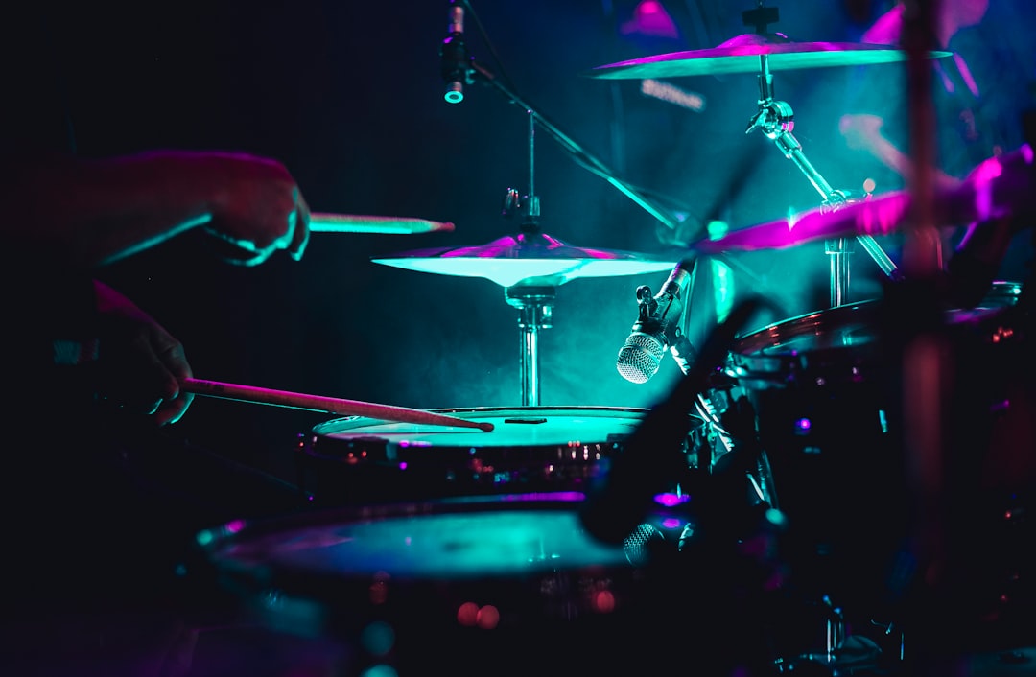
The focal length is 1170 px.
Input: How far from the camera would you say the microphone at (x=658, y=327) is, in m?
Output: 1.133m
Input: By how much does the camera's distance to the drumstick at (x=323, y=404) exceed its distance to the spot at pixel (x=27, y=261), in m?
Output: 0.349m
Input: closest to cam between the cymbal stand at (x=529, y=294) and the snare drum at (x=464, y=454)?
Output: the snare drum
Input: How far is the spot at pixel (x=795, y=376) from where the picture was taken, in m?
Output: 0.958m
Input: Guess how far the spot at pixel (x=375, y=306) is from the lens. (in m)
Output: 1.725m
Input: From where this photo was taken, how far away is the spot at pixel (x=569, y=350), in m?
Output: 1.776m
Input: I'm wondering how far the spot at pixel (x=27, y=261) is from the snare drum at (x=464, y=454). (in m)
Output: 0.403m
